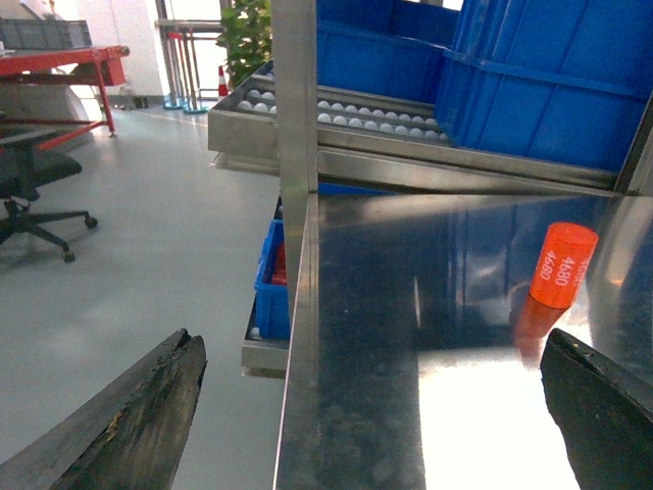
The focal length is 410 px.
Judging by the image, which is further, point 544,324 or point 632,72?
point 632,72

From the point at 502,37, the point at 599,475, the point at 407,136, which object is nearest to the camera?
the point at 599,475

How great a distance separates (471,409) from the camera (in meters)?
0.331

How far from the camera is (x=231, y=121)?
2.307 ft

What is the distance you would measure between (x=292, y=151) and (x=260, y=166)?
0.095 meters

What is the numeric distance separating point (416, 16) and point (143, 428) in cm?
141.1

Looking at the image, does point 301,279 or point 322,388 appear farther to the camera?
point 301,279

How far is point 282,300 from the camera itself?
982mm

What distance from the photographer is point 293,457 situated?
292 mm

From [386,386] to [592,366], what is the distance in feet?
0.938

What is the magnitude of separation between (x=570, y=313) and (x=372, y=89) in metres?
0.930

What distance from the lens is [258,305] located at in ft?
3.326

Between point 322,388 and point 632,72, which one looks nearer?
point 322,388

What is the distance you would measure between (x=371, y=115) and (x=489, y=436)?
2.992ft

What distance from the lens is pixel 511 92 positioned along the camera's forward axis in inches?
29.30

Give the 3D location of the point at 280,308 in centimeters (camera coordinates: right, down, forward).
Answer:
(-13.2, 13.4, 99.5)

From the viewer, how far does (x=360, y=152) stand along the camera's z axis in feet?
2.409

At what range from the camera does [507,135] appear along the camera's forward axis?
0.786 metres

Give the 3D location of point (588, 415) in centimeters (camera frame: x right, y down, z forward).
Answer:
(5.2, 3.3, 8.3)

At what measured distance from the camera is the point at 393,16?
1234 mm

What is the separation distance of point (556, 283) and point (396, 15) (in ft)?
3.606

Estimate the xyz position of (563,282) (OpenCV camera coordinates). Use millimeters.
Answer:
(244, 30, 431)

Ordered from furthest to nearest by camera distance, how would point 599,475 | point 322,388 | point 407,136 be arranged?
point 407,136 > point 322,388 > point 599,475
